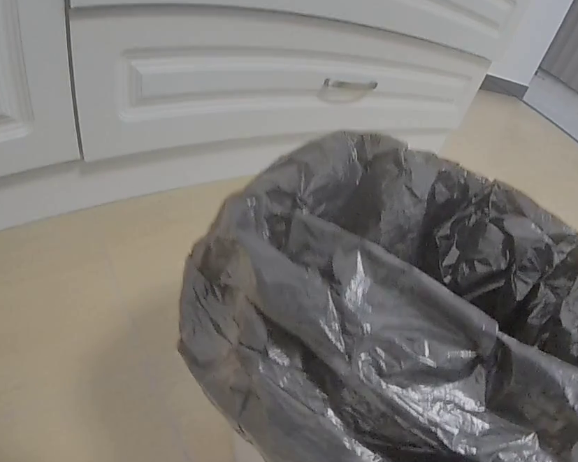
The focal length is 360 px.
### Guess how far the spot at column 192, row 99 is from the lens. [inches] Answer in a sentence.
The distance from the camera to the spot at column 192, row 99 is 17.7 in.

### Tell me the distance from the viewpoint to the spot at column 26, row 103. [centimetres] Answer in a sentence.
Relative to the camera, the spot at column 26, row 103 sits at a depth of 32.9 cm.

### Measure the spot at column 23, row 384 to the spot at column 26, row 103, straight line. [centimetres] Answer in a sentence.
The direct distance between the spot at column 23, row 384 and the spot at column 26, row 103 works out to 29.2 cm.

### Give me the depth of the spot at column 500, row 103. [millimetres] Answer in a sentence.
Measured from the camera, the spot at column 500, row 103 is 1735 mm away.

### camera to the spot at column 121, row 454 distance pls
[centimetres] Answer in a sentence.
Measured from the camera, the spot at column 121, row 454 is 25.4 cm away.

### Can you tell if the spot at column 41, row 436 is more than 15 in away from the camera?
No

